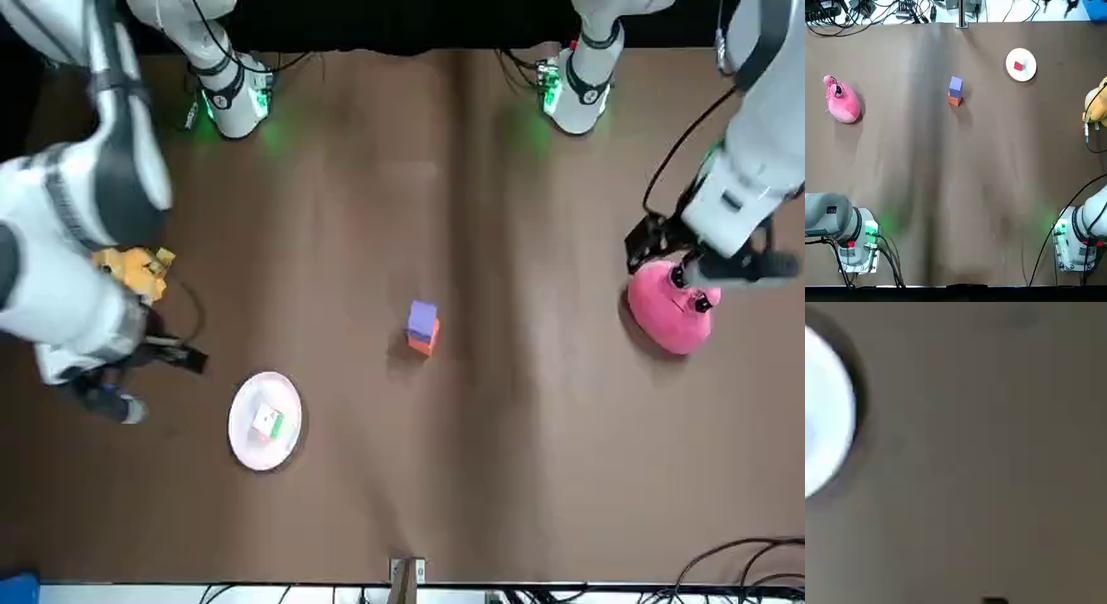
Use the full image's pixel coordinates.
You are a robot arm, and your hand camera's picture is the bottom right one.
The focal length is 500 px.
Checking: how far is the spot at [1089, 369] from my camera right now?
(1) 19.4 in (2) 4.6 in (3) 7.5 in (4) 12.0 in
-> 1
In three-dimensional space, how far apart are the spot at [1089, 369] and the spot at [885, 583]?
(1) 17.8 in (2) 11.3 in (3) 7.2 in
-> 2
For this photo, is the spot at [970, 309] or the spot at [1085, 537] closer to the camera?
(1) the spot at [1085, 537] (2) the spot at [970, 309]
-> 2
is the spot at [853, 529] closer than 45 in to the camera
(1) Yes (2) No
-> 1
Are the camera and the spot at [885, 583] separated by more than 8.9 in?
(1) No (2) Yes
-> 2
